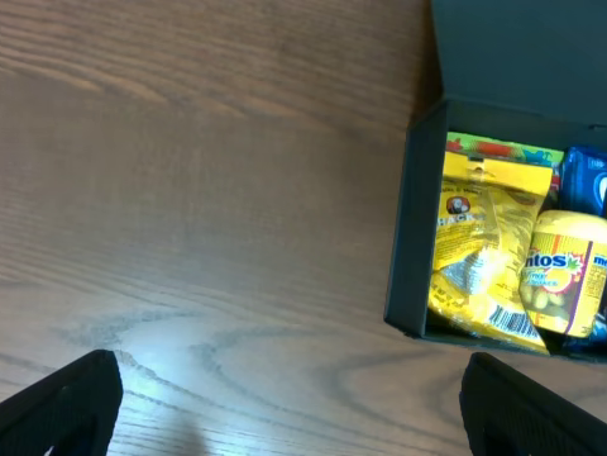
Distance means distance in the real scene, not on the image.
d(the point at 565,191, the point at 247,57): 31.2 cm
depth reading for the point at 565,191: 37.1 cm
distance camera to the point at 132,166: 36.3 cm
the point at 457,367 z distance from camera: 37.9 cm
camera range to the point at 135,422: 34.9 cm
